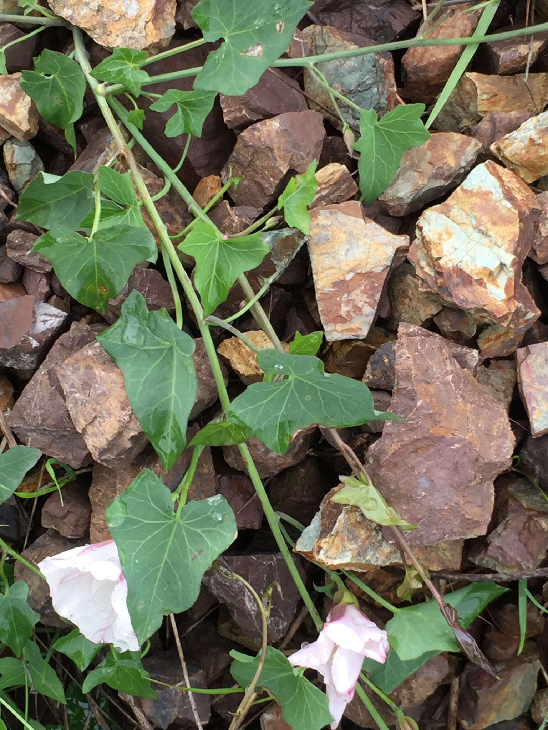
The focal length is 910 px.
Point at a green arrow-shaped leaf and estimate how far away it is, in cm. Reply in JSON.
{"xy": [154, 373], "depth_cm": 29.0}
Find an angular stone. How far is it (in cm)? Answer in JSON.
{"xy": [443, 441], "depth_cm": 33.0}
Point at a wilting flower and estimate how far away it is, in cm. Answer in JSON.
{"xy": [92, 593], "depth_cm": 29.0}
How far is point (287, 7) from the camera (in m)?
0.30
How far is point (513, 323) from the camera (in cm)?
33.9
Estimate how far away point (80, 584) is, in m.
0.29
